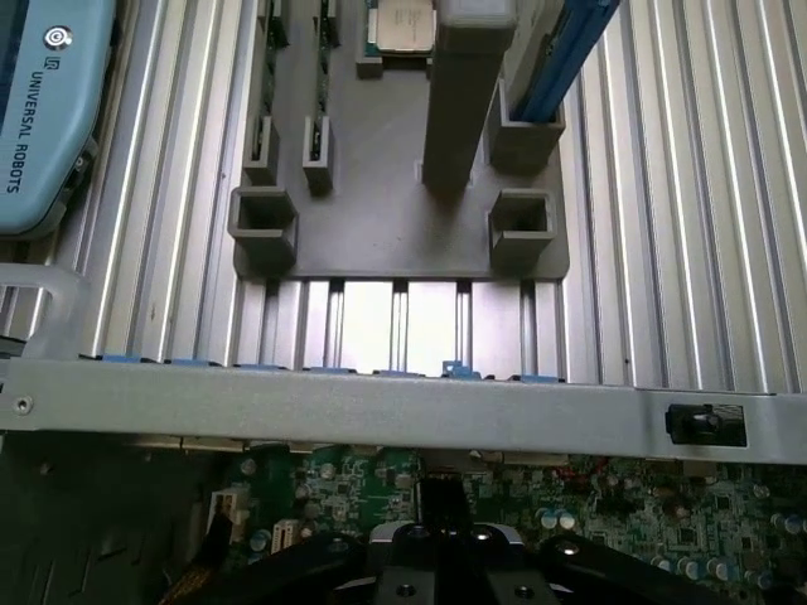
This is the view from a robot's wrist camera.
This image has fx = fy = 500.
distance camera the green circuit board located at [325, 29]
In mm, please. Approximately 327 mm.
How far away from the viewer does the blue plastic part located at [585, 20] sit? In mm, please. Approximately 214 mm.
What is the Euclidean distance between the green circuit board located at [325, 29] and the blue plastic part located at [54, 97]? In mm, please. Approximately 171 mm.
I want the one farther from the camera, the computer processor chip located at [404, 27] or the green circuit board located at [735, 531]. The computer processor chip.
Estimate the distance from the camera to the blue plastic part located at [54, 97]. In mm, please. Approximately 292 mm.
